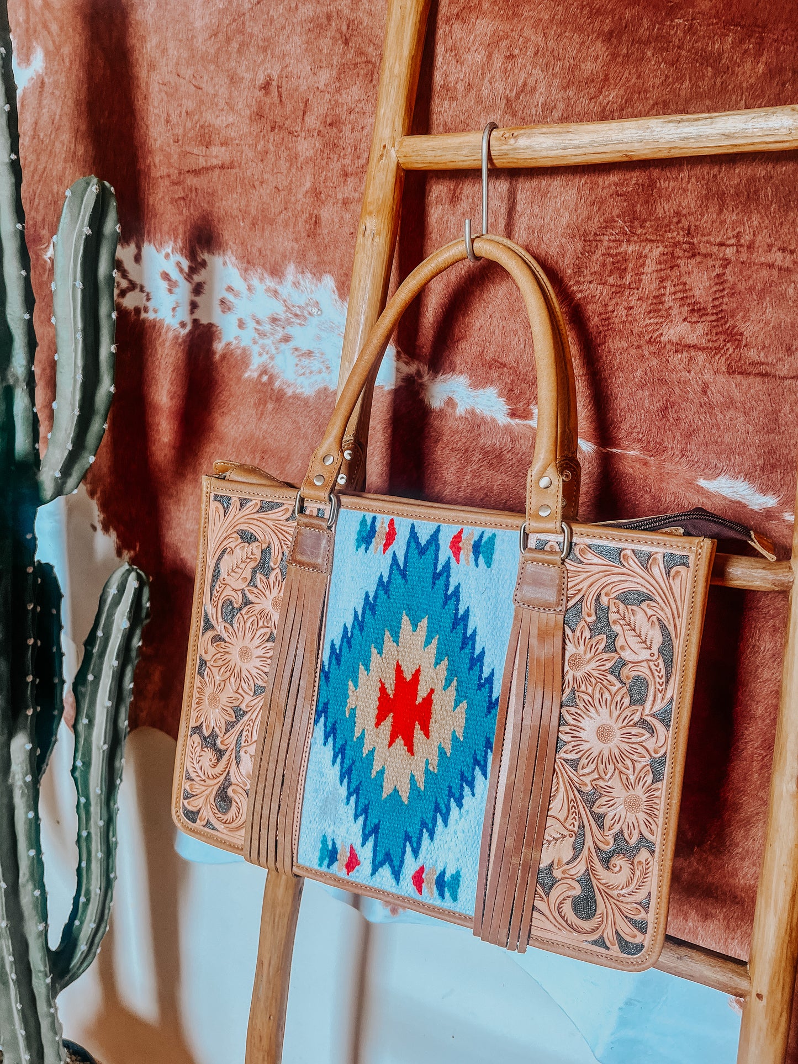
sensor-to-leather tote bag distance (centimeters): 66
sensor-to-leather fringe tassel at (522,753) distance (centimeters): 63
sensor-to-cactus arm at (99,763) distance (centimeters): 84
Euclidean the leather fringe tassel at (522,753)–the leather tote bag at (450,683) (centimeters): 7
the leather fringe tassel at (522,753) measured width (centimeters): 4
